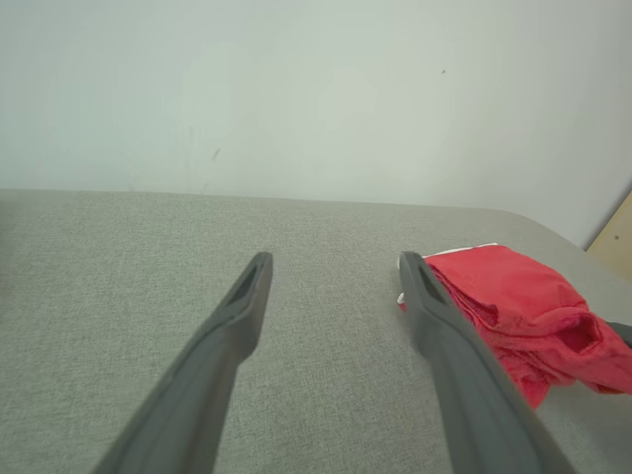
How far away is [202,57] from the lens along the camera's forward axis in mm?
428

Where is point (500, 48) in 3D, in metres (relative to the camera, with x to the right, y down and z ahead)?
(0.329, -0.338, 0.546)

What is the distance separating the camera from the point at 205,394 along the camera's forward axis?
6.1cm

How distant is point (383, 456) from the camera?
0.566 ft

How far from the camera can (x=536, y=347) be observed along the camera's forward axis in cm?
20.2

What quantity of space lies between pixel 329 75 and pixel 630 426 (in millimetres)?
535

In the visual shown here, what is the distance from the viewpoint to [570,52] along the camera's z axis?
23.27 inches

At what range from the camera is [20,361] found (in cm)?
17.3

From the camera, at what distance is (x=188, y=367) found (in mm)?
64

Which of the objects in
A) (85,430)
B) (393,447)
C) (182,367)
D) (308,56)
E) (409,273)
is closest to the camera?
(182,367)

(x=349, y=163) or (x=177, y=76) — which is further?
(x=349, y=163)

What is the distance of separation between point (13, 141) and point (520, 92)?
831 millimetres

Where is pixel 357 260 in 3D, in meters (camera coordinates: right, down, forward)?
(0.043, 0.024, 0.318)

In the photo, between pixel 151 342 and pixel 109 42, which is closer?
pixel 151 342

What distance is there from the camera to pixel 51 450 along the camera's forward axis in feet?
0.471

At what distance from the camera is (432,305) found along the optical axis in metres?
0.075

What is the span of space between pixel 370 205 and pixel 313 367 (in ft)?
0.947

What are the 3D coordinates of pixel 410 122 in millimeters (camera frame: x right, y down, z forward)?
(172, -207, 568)

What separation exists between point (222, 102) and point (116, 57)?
13.3cm

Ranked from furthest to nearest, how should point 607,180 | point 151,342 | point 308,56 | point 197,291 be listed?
point 607,180
point 308,56
point 197,291
point 151,342

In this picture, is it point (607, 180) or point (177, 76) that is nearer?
point (177, 76)

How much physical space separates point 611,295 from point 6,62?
813mm

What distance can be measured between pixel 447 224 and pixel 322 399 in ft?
1.121
